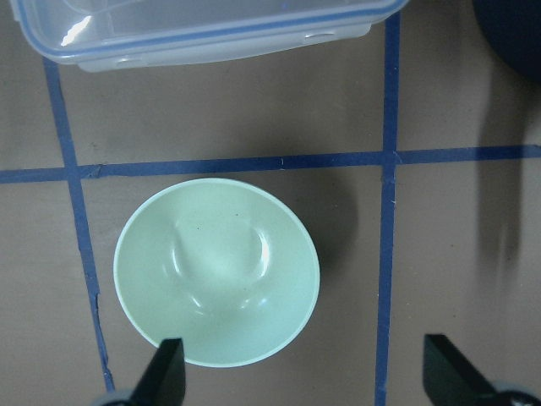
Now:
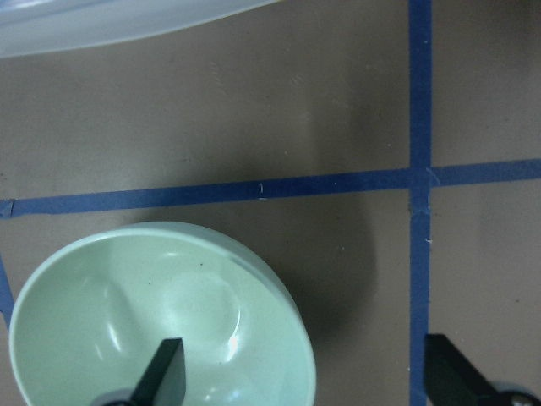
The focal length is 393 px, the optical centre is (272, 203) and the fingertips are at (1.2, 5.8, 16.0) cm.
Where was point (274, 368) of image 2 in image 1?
[287, 286]
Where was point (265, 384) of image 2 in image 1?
[278, 300]
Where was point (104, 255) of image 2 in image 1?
[176, 203]
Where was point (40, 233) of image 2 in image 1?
[118, 190]
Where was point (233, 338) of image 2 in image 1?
[256, 270]
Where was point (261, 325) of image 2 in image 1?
[278, 257]
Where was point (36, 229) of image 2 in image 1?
[116, 187]
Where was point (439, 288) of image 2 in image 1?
[400, 235]
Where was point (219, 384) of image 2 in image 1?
[244, 303]
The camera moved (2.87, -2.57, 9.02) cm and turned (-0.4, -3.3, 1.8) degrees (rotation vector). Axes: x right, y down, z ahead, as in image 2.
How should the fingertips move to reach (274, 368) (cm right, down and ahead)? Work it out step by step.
In image 1: (287, 286)
Lens distortion: small
Corrected for the turn = (287, 286) rotated by (0.4, 3.3, -1.8) degrees = (312, 283)
Parallax in y = 283 - 368 = -85 px
Pixels from centre = 283 - 203 = 80 px
Depth = (focal length * move down - pixels from centre * move ahead) / parallax = (393 * (-2.57) - 80 * 9.02) / (-85) = (-1010.01 - 721.6) / (-85) = -1731.61 / (-85) = 20.4 cm
Right of the camera = (x - centre x) * depth / focal length = (274 - 272) * 20.4 / 393 = 0.1 cm
Down from the camera = (y - centre y) * depth / focal length = (368 - 203) * 20.4 / 393 = 8.6 cm
Offset = (right, down, depth) - fingertips = (0.1, 8.6, 20.4) - (1.2, 5.8, 16.0) = (-1.1, 2.8, 4.4) cm
If I closed now, would that point be between the fingertips? no
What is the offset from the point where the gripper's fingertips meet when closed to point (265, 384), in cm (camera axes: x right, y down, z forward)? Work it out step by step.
In image 1: (278, 300)
Lens distortion: small
Corrected for the turn = (278, 300) rotated by (0.4, 3.3, -1.8) degrees = (304, 297)
Parallax in y = 297 - 384 = -87 px
Pixels from centre = 297 - 203 = 94 px
Depth = (focal length * move down - pixels from centre * move ahead) / parallax = (393 * (-2.57) - 94 * 9.02) / (-87) = (-1010.01 - 847.88) / (-87) = -1857.89 / (-87) = 21.4 cm
Right of the camera = (x - centre x) * depth / focal length = (265 - 272) * 21.4 / 393 = -0.4 cm
Down from the camera = (y - centre y) * depth / focal length = (384 - 203) * 21.4 / 393 = 9.9 cm
Offset = (right, down, depth) - fingertips = (-0.4, 9.9, 21.4) - (1.2, 5.8, 16.0) = (-1.6, 4.1, 5.4) cm
If I closed now, would that point be between the fingertips? no
